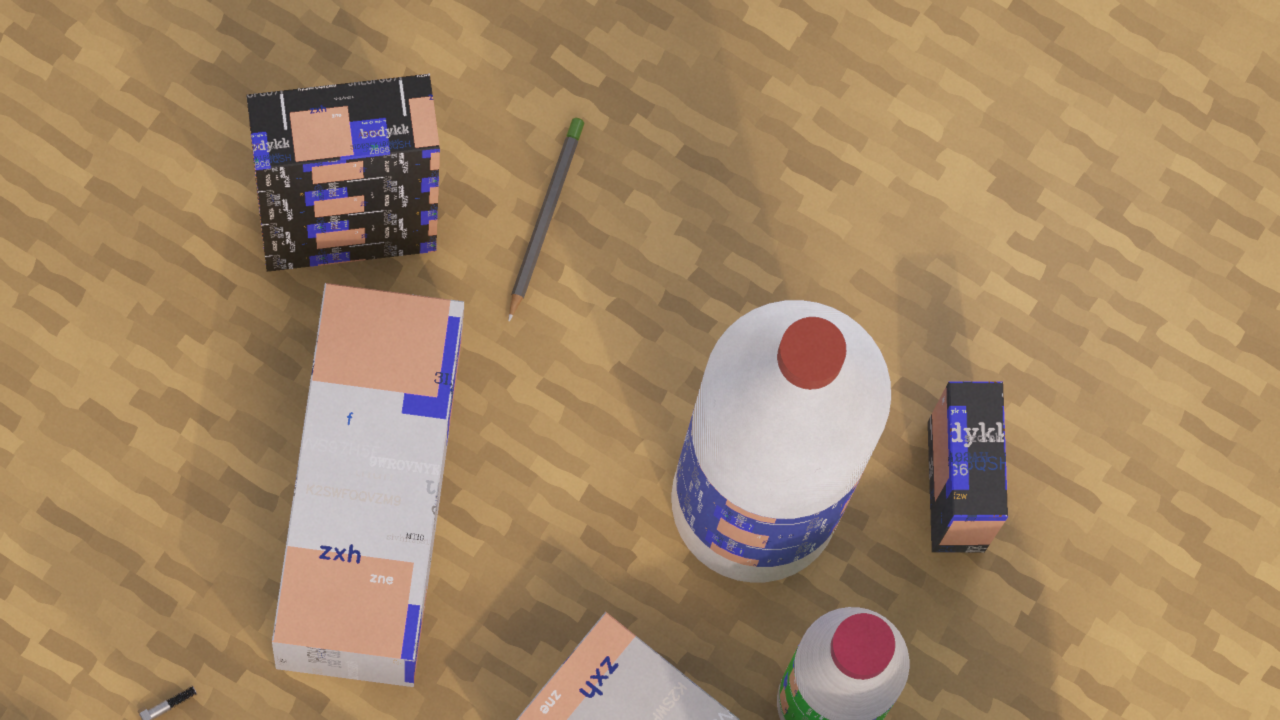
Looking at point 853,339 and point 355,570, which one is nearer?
point 853,339

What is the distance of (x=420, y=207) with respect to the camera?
2.128 metres

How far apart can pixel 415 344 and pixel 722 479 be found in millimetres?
202

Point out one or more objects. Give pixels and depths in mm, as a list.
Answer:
- bottle (845, 669): 2006 mm

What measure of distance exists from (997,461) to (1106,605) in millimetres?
124

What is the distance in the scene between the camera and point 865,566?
2.183 metres

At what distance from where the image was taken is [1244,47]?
2266 mm

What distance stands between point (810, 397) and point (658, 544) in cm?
29.0

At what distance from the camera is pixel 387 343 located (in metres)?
2.119

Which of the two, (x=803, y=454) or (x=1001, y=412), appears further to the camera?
(x=1001, y=412)

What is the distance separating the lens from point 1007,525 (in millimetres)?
2193

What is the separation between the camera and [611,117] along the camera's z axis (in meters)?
2.236

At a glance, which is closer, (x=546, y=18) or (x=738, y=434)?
(x=738, y=434)

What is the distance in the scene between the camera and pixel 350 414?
6.919 ft

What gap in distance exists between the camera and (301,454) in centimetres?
210.2

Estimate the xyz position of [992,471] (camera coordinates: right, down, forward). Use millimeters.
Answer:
(176, 56, 2109)

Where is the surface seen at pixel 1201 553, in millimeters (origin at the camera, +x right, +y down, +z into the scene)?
(293, 101, 2195)

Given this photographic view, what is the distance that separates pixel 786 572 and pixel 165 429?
329mm
